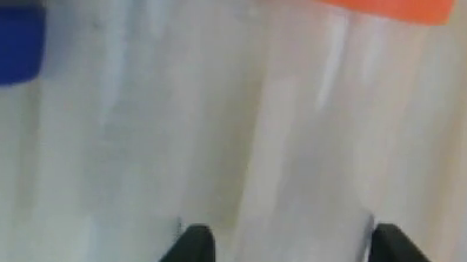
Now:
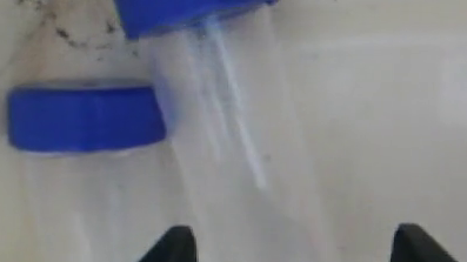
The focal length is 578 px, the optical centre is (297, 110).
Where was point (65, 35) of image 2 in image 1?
out of view
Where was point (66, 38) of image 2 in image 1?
out of view
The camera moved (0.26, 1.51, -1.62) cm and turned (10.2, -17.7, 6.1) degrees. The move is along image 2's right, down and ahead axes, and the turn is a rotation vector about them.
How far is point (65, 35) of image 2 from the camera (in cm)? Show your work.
Same point in image 1: out of view, so can't triangulate
Depth ≈ 14.8 cm
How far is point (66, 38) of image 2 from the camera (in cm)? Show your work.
Same point in image 1: out of view, so can't triangulate
Depth ≈ 14.8 cm
